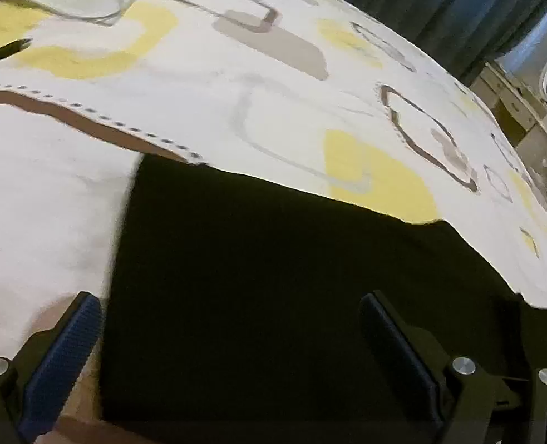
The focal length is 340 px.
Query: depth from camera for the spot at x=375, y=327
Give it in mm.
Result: Approximately 104 millimetres.
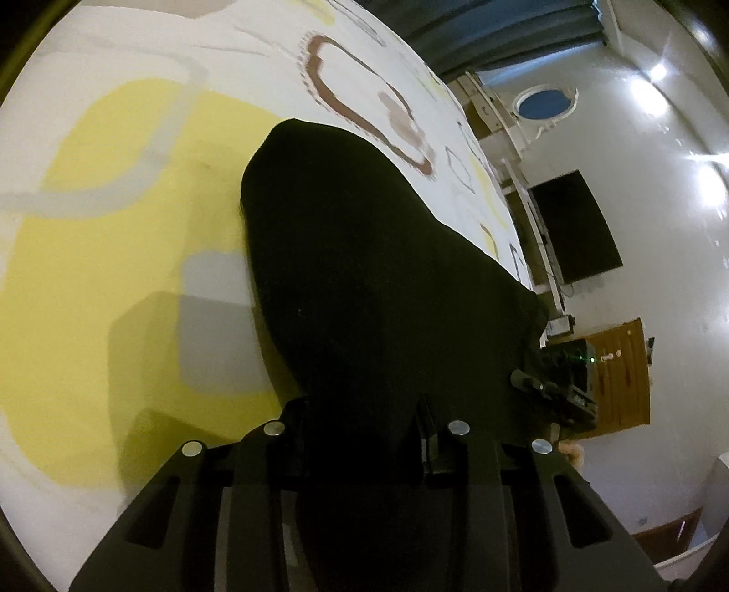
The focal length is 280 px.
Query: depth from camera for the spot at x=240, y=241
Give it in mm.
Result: Approximately 121 millimetres.
